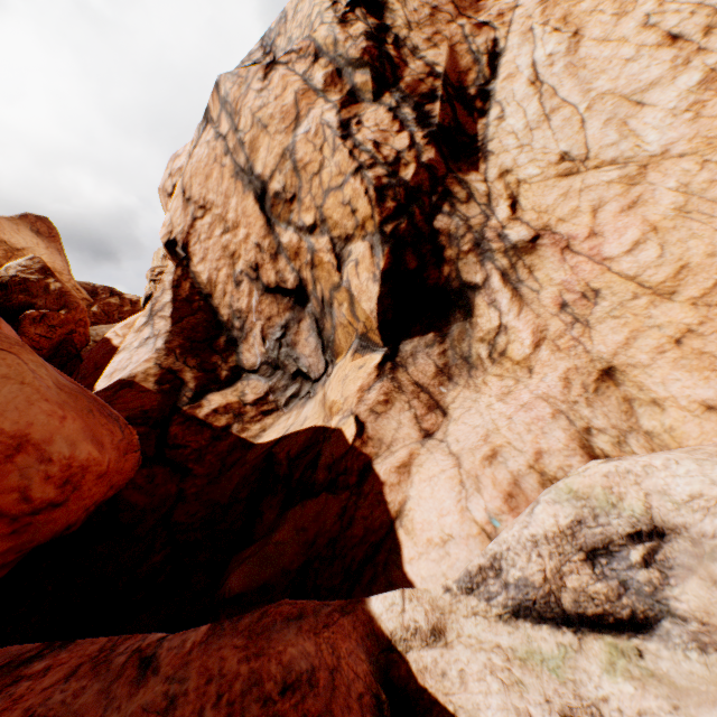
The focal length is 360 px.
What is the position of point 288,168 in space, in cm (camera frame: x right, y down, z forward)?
(-261, -709, 1338)

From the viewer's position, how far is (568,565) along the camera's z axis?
4.41 metres

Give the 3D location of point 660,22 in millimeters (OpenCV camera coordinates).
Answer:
(9284, -10317, 11023)

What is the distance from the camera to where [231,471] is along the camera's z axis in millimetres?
11523

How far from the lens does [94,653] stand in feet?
13.3

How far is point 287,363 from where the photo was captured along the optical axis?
1487cm

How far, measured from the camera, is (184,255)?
17.9 meters

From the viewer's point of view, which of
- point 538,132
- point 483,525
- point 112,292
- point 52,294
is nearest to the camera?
point 483,525

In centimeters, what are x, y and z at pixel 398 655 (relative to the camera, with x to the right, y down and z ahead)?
(49, 368, 443)

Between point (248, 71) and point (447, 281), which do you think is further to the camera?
point (248, 71)

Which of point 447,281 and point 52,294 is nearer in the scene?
point 447,281

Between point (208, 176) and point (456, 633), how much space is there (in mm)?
18628

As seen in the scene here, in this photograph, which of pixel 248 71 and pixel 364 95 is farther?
pixel 248 71

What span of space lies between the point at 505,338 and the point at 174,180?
21155 millimetres

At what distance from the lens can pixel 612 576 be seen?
4262mm

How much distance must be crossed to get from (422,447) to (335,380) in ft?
14.1

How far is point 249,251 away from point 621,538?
15013 millimetres

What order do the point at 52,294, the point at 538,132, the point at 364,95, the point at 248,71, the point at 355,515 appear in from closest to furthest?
the point at 355,515 → the point at 538,132 → the point at 364,95 → the point at 248,71 → the point at 52,294

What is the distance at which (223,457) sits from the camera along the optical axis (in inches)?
475

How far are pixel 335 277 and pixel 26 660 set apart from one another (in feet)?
35.1

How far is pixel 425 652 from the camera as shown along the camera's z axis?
14.6ft

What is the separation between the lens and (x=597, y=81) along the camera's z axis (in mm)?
11398

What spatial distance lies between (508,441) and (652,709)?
14.0ft
